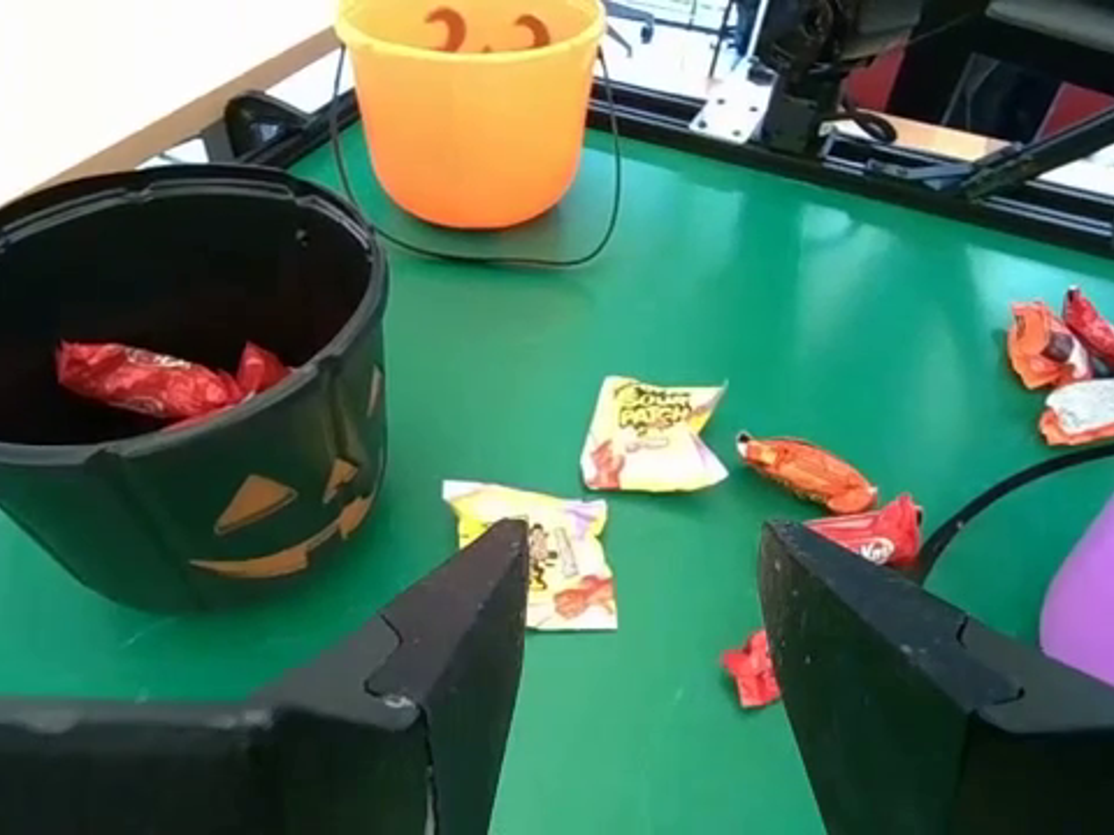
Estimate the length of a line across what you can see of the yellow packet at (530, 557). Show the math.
Actual size ≈ 6.2 cm
Endpoints: (530, 492), (530, 627)
Apparent size = 627 − 492 = 135 px
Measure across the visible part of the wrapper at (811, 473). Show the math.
Actual size ≈ 7.4 cm
Endpoints: (738, 436), (873, 504)
Apparent size = √((873 − 738)² + (504 − 436)²) = 151 px
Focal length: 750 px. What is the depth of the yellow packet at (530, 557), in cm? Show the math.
Depth = focal length × actual size ÷ apparent size = 750 × 6.2 ÷ 135 = 34.4 cm
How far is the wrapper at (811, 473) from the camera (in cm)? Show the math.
Depth = focal length × actual size ÷ apparent size = 750 × 7.4 ÷ 151 = 36.8 cm
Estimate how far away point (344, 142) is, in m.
0.621
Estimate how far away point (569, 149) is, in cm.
52.2
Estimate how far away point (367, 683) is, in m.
0.062
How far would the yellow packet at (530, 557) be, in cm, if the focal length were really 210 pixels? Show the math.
Depth = focal length × actual size ÷ apparent size = 210 × 6.2 ÷ 135 = 9.6 cm
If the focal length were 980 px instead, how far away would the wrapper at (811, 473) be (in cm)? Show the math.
Depth = focal length × actual size ÷ apparent size = 980 × 7.4 ÷ 151 = 48.0 cm
